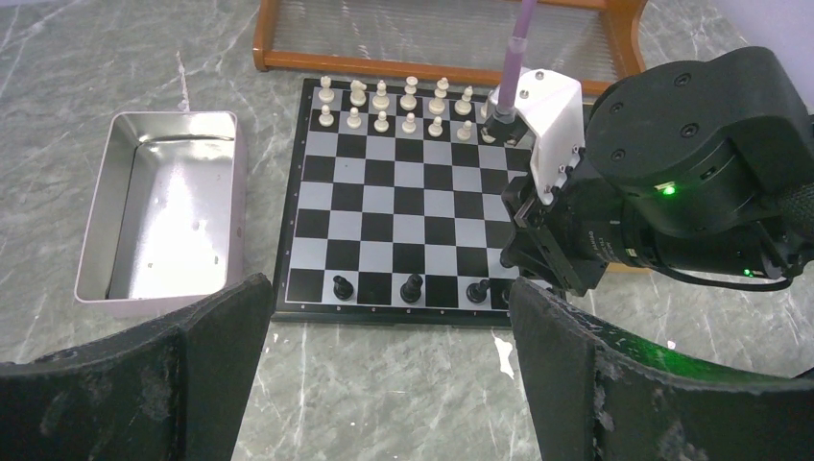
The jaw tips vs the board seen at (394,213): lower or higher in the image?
In the image, the jaw tips appear lower than the board seen at (394,213).
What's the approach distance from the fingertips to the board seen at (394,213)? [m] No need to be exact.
I'd say 0.20 m.
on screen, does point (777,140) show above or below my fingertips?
Point (777,140) appears above the fingertips in the photo.
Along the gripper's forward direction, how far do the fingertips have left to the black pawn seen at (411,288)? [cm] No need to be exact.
Roughly 12 cm.
